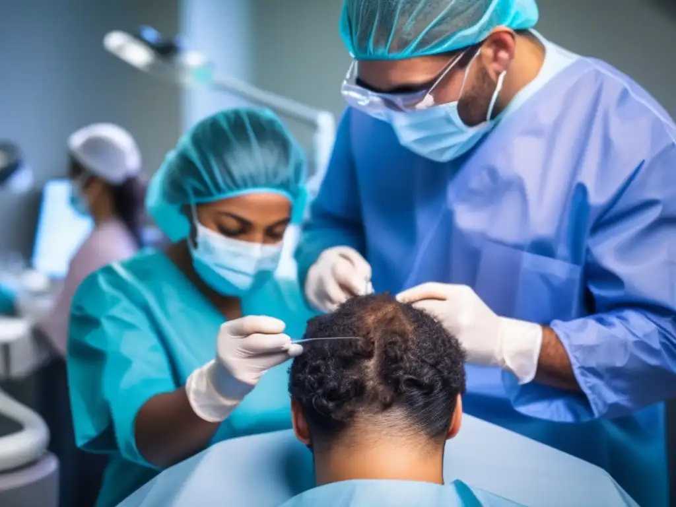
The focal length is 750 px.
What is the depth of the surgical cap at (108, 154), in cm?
200.4
